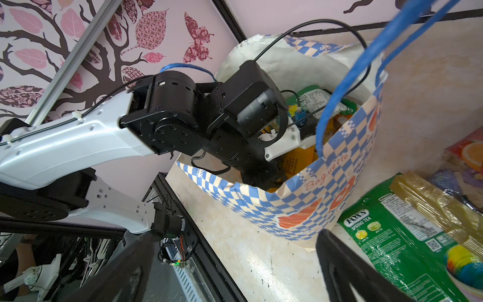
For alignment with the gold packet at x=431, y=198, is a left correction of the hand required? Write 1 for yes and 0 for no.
0
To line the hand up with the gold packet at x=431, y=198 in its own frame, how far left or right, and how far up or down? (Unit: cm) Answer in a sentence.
The gripper should go 27.8 centimetres to the right and 8.4 centimetres down.
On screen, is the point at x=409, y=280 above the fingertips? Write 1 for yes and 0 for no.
0.
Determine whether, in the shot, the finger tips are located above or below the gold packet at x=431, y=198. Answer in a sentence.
In the shot, the finger tips are below the gold packet at x=431, y=198.
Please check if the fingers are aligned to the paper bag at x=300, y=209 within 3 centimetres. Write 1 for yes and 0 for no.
0
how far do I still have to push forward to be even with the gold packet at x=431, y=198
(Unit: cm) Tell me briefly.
12.4 centimetres along the approach axis.
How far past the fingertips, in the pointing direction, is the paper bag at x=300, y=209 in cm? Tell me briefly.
About 7.0 centimetres.
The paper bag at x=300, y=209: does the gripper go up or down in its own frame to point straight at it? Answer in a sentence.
In the end effector's frame, pointing straight at the paper bag at x=300, y=209 requires the gripper to move down.
